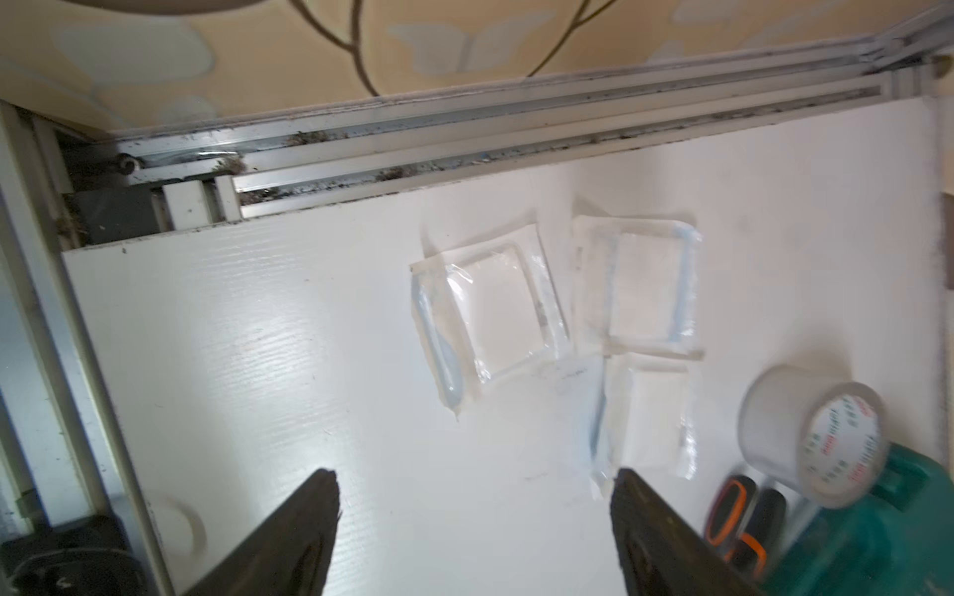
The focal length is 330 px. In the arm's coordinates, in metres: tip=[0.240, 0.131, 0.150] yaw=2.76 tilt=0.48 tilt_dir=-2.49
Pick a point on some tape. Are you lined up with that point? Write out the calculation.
Tape: pixel (839, 452)
Where the gripper would land: (423, 360)
Error right in the picture: about 0.347 m
Error up in the picture: about -0.085 m
Picture right, in the arm's axes = (cos(yaw), sin(yaw)) = (cos(2.76), sin(2.76)) = (-0.928, 0.372)
Picture up, in the arm's axes = (-sin(yaw), cos(yaw)) = (-0.372, -0.928)
Move = error right * picture right + error up * picture up = 0.347 * (-0.928, 0.372) + (-0.085) * (-0.372, -0.928) = (-0.290, 0.208) m
New position = tip + move = (0.240, 0.131) + (-0.290, 0.208) = (-0.050, 0.339) m
Distance to move = sqrt((-0.290)^2 + 0.208^2) = 0.357 m
Lined up (within 0.02 m)? 0.357 >= 0.02, so no
